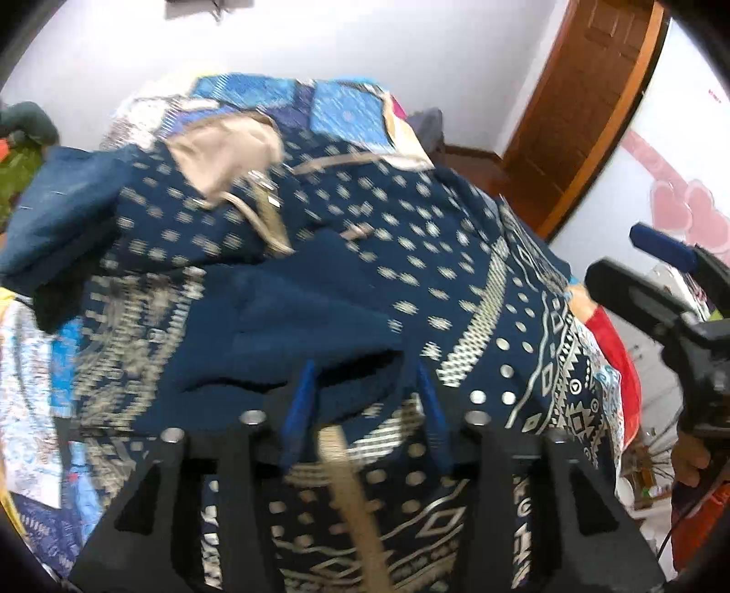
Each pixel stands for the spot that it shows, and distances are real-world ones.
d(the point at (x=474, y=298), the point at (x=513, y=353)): 51 mm
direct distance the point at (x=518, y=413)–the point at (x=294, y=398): 130 mm
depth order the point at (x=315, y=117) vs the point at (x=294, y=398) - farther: the point at (x=315, y=117)
